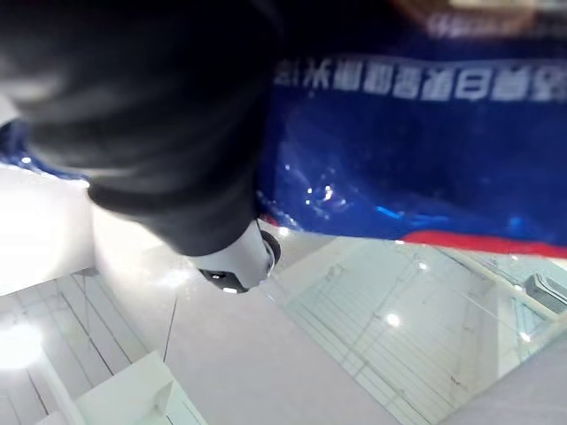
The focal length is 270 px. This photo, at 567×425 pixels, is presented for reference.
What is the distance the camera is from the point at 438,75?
2.50 inches

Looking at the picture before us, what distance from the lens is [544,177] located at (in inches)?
2.55

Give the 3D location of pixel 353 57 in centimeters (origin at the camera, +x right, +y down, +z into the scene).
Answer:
(1.9, -4.2, 6.8)

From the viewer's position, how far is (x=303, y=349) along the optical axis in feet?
2.95

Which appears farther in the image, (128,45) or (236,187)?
(236,187)

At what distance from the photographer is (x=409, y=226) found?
0.08 meters

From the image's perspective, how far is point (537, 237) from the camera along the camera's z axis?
2.62 inches

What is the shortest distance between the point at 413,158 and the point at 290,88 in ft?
0.13

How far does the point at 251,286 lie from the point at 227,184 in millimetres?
61

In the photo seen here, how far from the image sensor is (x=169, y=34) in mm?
41

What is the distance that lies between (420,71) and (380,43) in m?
0.01

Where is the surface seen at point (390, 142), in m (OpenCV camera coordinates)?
(0.031, -0.022, 0.073)

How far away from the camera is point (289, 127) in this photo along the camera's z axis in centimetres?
7.3

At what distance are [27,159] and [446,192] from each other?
149 millimetres

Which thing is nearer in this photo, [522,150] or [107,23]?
[107,23]

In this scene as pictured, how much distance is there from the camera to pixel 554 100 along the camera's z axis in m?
0.06
